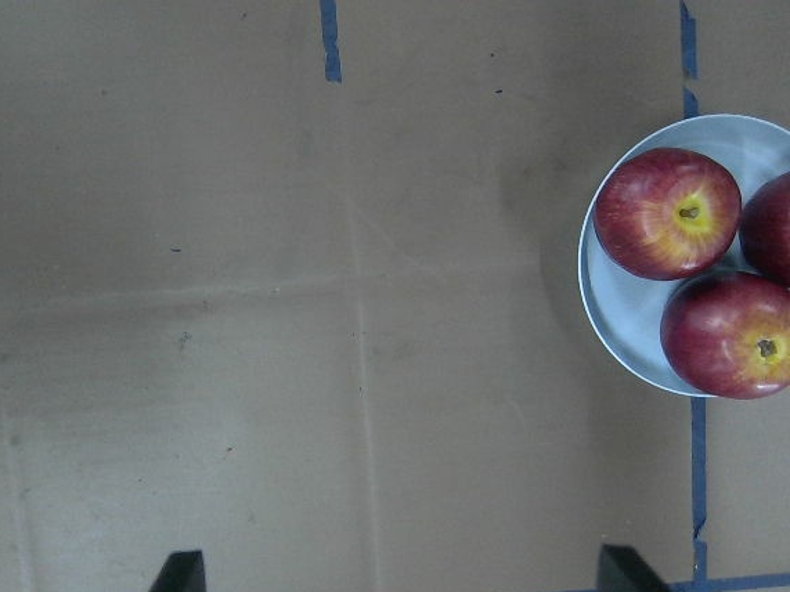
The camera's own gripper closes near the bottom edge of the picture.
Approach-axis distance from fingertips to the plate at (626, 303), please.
26.7 cm

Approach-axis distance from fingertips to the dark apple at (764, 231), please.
23.3 cm

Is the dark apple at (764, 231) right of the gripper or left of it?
right

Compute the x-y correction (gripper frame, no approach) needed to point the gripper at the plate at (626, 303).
right 16.9 cm / up 5.2 cm

